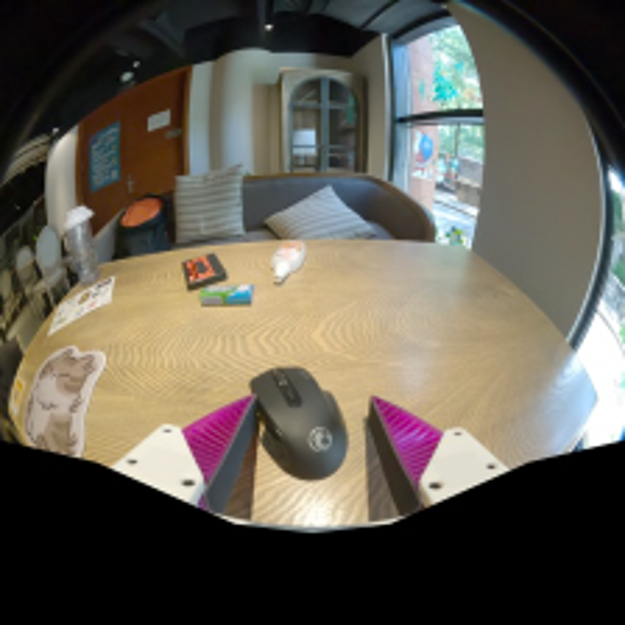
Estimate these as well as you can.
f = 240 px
(1) What's the distance from my viewpoint to pixel [280, 146]? Round it.
Solution: 201 cm
(2) What's the distance from my viewpoint to pixel [179, 411]? Round it.
Solution: 21 cm
(3) What's the distance from my viewpoint to pixel [419, 400]? Round it.
Solution: 23 cm
(4) What's the distance from my viewpoint to pixel [361, 498]? Round it.
Solution: 15 cm
